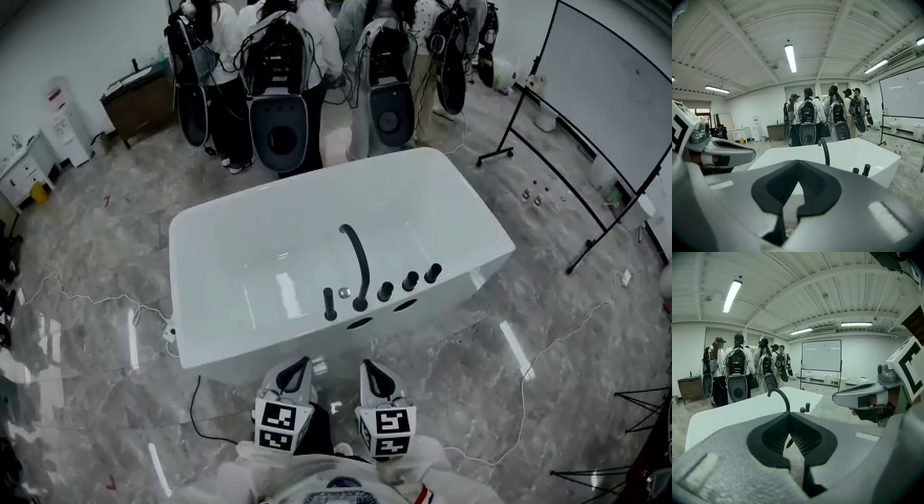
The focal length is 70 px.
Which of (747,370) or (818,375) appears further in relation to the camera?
(818,375)

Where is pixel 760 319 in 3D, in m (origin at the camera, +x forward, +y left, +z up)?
(2.240, 1.418, 2.325)

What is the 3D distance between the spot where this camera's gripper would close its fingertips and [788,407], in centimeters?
31.5

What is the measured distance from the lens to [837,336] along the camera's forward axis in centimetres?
333.3

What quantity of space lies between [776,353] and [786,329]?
208.2cm

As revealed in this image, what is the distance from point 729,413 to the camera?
1.754 ft

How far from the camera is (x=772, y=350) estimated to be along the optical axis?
6.280 feet

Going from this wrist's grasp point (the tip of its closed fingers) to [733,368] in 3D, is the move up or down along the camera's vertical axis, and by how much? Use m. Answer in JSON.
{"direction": "up", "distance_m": 0.208}

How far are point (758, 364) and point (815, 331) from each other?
320.0 cm

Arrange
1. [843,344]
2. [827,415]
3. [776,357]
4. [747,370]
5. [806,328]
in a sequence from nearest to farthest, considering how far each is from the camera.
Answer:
1. [747,370]
2. [827,415]
3. [776,357]
4. [806,328]
5. [843,344]

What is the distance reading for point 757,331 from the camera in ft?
9.526

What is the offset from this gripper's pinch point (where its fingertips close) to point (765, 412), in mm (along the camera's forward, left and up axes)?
(537, 301, -293)

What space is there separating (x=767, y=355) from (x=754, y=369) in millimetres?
385

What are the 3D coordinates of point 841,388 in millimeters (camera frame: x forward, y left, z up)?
(2945, -1826, -442)

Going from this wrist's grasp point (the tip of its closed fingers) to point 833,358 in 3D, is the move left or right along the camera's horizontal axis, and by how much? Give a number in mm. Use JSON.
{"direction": "right", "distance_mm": 994}

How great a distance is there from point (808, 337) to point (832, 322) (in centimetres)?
143.5

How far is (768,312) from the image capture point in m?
1.695

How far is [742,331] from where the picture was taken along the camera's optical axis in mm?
2299

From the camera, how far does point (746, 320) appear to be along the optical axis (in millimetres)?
2043

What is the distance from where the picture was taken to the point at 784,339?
4410mm

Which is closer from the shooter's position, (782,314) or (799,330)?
(782,314)

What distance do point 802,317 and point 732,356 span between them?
2.871 metres

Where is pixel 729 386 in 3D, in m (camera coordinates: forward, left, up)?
(0.832, 1.009, -0.128)

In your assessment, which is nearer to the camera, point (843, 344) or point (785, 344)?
point (843, 344)

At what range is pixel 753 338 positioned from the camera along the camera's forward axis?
2.869m

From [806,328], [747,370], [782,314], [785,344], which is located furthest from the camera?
[785,344]

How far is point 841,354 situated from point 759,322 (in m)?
3.277
